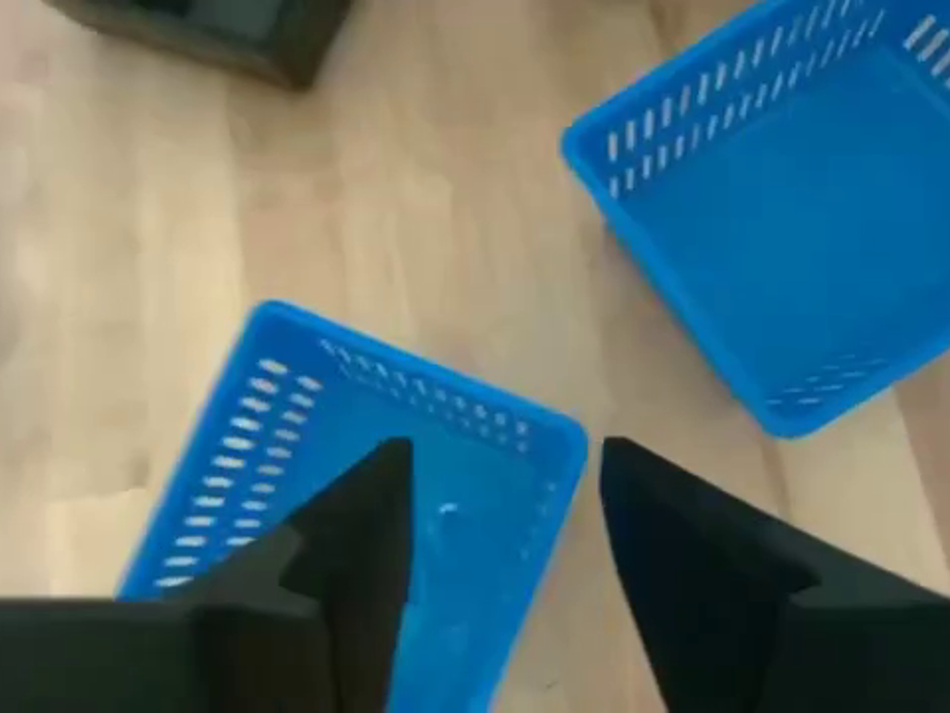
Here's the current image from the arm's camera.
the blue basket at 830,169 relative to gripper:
0.13 m to the right / 0.04 m up / 0.15 m forward
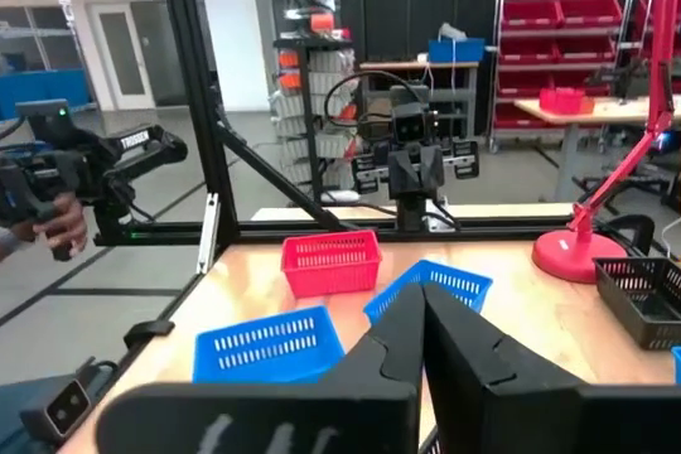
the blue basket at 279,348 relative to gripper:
0.13 m to the left / 0.25 m down / 0.32 m forward
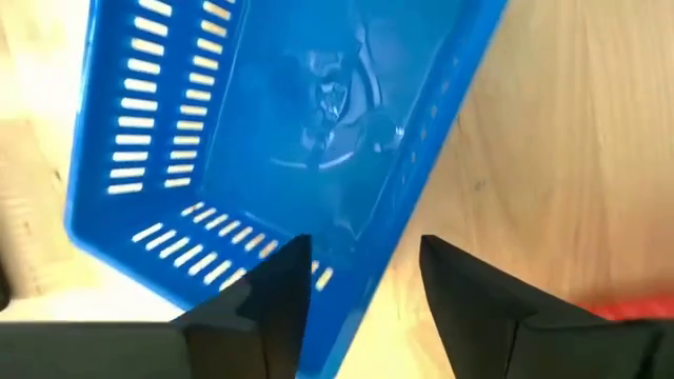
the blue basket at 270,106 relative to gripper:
0.04 m to the left / 0.04 m up / 0.06 m forward
